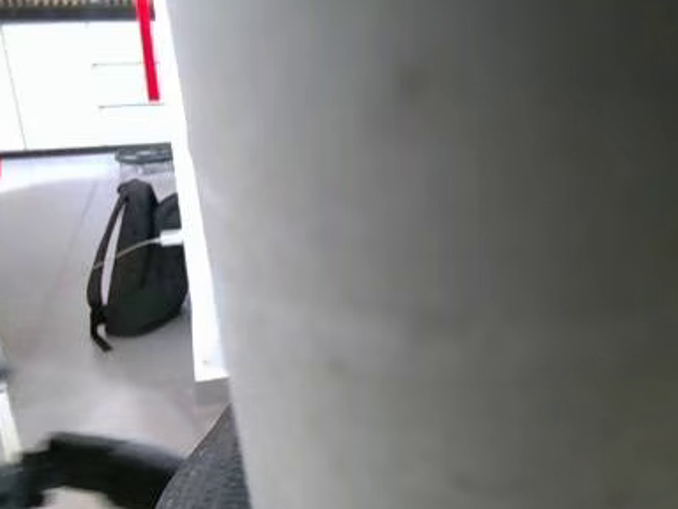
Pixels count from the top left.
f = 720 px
Need depth of the spot at pixel (647, 87) from the camera. Roughly is fine. about 4 centimeters
Need depth of the spot at pixel (429, 149) from the camera. Roughly is fine. about 5 centimeters
Need depth of the spot at pixel (260, 248) from the camera. Roughly is fine. about 6 centimeters
Need depth of the spot at pixel (343, 402) from the camera. Roughly is fine. about 6 centimeters
Need depth of the spot at pixel (331, 398) from the camera. Roughly is fine. about 6 centimeters
Need depth of the spot at pixel (246, 18) from the camera. Roughly is fine. about 5 centimeters
What's the range from the camera to the spot at pixel (286, 294)? Roughly is fine. about 6 centimeters
